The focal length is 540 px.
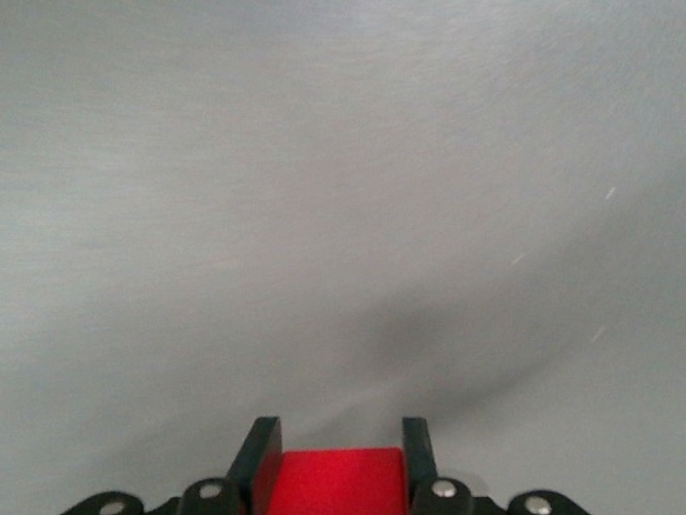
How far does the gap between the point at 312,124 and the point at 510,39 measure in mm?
76

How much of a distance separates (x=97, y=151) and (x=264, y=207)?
0.060 metres

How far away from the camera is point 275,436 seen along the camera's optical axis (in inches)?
5.94

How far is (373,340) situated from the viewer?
8.03 inches

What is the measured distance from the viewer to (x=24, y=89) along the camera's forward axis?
182mm

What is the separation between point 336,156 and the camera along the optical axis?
0.627 ft

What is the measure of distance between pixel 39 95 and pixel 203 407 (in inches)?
4.89

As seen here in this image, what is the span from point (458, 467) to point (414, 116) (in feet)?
0.460

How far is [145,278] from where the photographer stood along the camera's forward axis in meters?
0.195

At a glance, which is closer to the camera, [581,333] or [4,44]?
[4,44]

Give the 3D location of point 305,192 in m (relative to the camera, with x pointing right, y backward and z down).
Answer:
(-0.013, -0.193, -0.023)

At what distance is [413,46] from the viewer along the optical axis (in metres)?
0.186

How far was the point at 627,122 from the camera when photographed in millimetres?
194

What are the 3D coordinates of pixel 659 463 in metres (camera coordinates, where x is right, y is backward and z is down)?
(0.135, -0.220, 0.088)

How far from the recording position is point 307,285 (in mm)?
199

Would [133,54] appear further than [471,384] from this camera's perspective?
No
